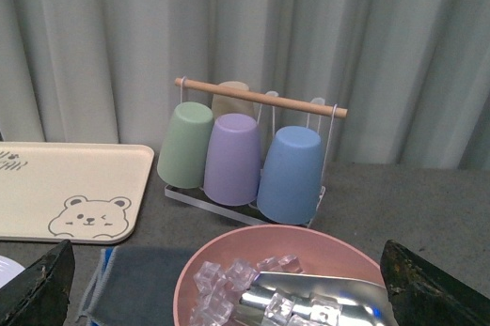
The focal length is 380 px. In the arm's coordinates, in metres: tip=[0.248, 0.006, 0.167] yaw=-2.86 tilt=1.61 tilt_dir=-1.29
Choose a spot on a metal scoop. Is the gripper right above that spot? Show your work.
Metal scoop: at (363, 300)
Spot straight below the gripper: below the picture
Error right in the picture ≈ 0.130 m
Error up in the picture ≈ 0.144 m
Picture right, in the arm's axes = (cos(yaw), sin(yaw)) = (cos(-2.86), sin(-2.86)) = (-0.961, -0.278)
Picture up, in the arm's axes = (-sin(yaw), cos(yaw)) = (0.278, -0.961)
Move = error right × picture right + error up × picture up = 0.130 × (-0.961, -0.278) + 0.144 × (0.278, -0.961) = (-0.085, -0.175) m
Goal = tip + move = (0.248, 0.006) + (-0.085, -0.175) = (0.163, -0.169) m
Distance to move = √((-0.085)² + (-0.175)²) = 0.195 m
Lined up (within 0.02 m)? 0.195 ≥ 0.02, so no
